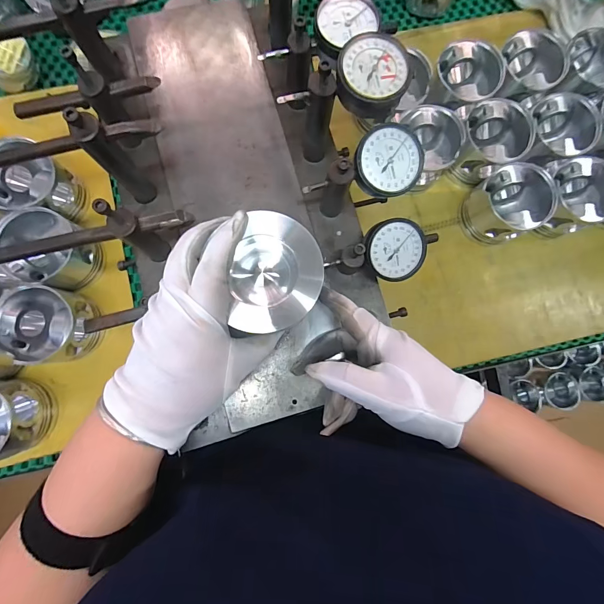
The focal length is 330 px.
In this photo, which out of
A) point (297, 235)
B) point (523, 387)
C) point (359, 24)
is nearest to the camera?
point (297, 235)

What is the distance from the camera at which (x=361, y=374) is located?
0.23 m

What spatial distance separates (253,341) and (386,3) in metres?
0.63

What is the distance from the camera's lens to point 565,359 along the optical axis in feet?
2.96

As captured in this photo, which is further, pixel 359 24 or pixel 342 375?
pixel 359 24

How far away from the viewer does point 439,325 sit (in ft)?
1.57

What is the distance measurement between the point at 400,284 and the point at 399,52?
11.71 inches

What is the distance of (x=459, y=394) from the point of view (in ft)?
0.74

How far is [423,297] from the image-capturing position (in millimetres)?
483

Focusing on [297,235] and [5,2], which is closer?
[297,235]

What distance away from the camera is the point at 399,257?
29.8 cm

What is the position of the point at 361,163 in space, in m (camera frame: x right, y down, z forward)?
(0.047, -0.109, 0.261)

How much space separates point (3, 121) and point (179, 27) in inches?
12.81

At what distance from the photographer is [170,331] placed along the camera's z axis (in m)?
0.21

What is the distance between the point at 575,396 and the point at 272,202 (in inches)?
39.44

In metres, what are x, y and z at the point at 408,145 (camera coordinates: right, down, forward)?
(0.085, -0.125, 0.265)

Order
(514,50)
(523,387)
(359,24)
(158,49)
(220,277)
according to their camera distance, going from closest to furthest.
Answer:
(220,277) → (359,24) → (158,49) → (514,50) → (523,387)

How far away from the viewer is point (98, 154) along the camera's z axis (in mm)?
246

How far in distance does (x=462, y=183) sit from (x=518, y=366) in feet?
2.03

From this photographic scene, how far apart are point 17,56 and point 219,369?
0.55 metres

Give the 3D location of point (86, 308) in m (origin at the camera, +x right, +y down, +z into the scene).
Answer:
(-0.270, 0.008, 0.416)

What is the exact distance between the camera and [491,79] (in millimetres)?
458

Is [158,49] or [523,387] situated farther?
[523,387]
